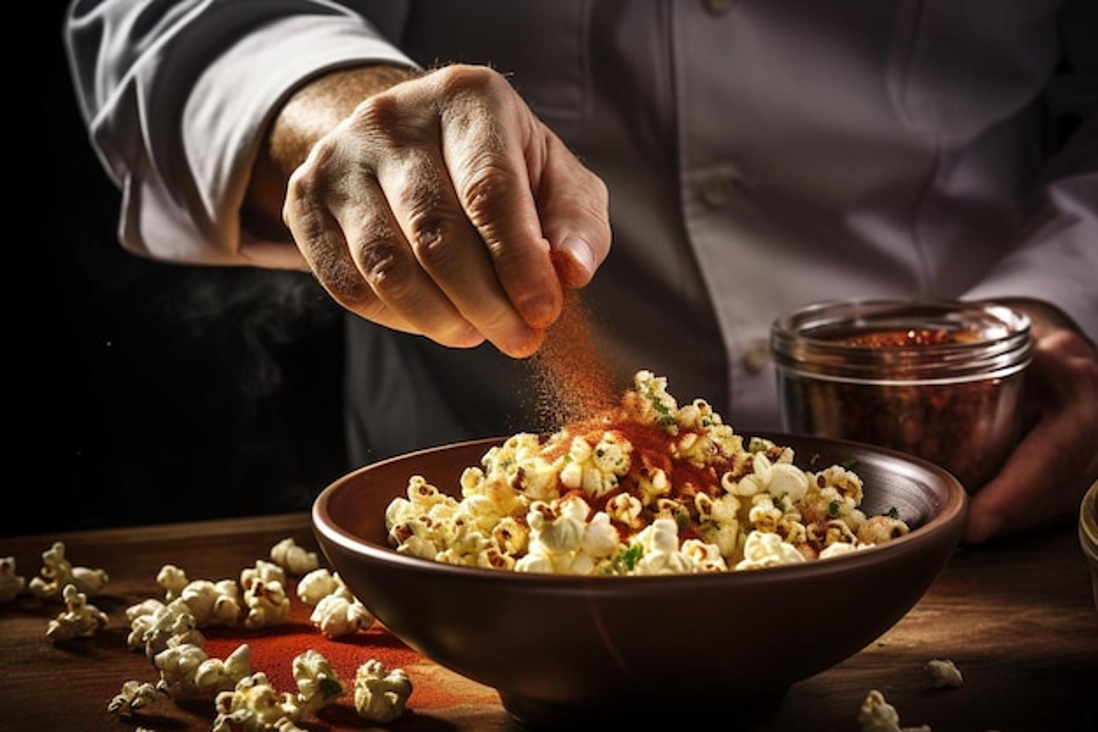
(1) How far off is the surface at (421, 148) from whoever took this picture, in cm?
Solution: 66.1 centimeters.
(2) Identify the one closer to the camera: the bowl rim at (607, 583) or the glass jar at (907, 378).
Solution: The bowl rim.
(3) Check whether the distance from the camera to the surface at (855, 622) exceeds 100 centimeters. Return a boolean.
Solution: False
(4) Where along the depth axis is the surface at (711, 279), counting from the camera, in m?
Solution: 0.944 meters.
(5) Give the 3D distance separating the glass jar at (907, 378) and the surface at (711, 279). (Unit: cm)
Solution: 17.5 centimeters.
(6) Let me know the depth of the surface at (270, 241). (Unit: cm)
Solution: 89.8 centimeters.
